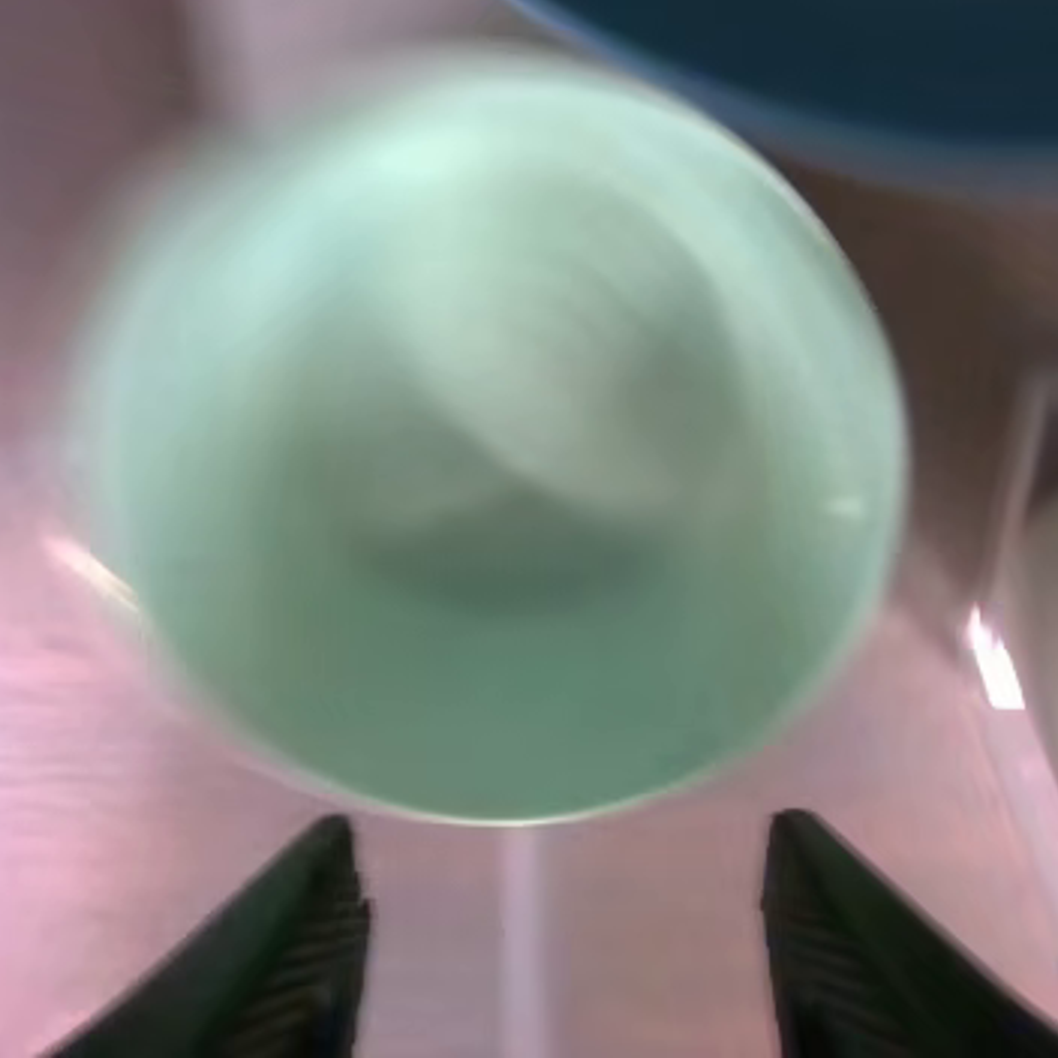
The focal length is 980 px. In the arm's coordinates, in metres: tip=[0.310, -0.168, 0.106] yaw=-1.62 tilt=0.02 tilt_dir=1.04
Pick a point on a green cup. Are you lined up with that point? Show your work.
Green cup: at (488, 413)
Spot straight below the gripper: (581, 449)
Gap right in the picture ~ -0.018 m
Gap up in the picture ~ 0.008 m
Picture right, in the arm's axes = (cos(yaw), sin(yaw)) = (cos(-1.62), sin(-1.62)) = (-0.049, -0.999)
Picture up, in the arm's axes = (-sin(yaw), cos(yaw)) = (0.999, -0.049)
Move = gap right * picture right + gap up * picture up = -0.018 * (-0.049, -0.999) + 0.008 * (0.999, -0.049) = (0.009, 0.018) m
Goal = tip + move = (0.310, -0.168) + (0.009, 0.018) = (0.319, -0.150) m
Length of the move = sqrt(0.009**2 + 0.018**2) = 0.02012 m
Lined up (within 0.02 m)? 0.02012 >= 0.02, so no
